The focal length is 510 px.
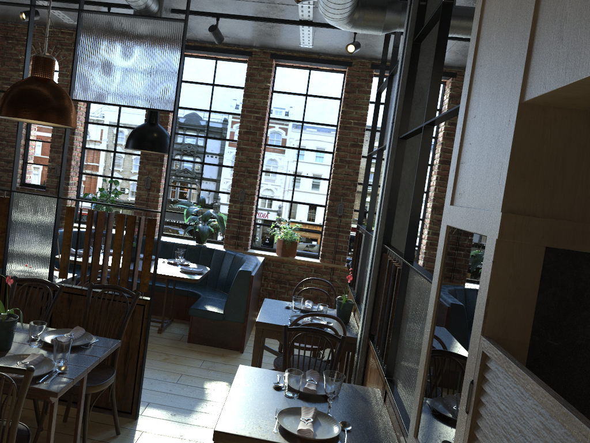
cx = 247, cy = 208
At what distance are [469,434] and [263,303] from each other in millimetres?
2873

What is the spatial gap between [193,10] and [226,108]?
1.66 metres

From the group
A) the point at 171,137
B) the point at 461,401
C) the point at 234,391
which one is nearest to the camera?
the point at 461,401

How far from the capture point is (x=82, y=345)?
270 centimetres

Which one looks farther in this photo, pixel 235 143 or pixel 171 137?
pixel 235 143

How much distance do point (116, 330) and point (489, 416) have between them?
8.03 feet

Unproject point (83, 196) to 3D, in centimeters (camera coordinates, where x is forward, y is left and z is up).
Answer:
(659, 212, 15)

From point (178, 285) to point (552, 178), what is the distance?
506 cm

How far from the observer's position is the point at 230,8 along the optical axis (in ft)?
16.2

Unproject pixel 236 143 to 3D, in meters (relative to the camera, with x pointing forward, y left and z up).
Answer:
(6.60, 0.14, 0.84)

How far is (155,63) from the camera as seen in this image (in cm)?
335

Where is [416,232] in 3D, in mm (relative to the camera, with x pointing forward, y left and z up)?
(2471, -828, -118)

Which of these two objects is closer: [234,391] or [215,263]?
[234,391]

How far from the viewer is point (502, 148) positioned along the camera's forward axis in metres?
1.36

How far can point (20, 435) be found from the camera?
227cm

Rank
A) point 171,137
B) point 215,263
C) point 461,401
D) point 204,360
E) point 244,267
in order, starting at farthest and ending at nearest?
point 215,263 > point 244,267 > point 204,360 > point 171,137 > point 461,401

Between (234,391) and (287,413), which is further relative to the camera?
(234,391)

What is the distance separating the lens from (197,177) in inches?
263

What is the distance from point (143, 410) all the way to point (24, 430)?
1373mm

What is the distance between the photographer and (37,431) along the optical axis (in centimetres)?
291

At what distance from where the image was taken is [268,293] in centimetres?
634

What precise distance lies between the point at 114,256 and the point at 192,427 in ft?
4.17

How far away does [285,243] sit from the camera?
245 inches
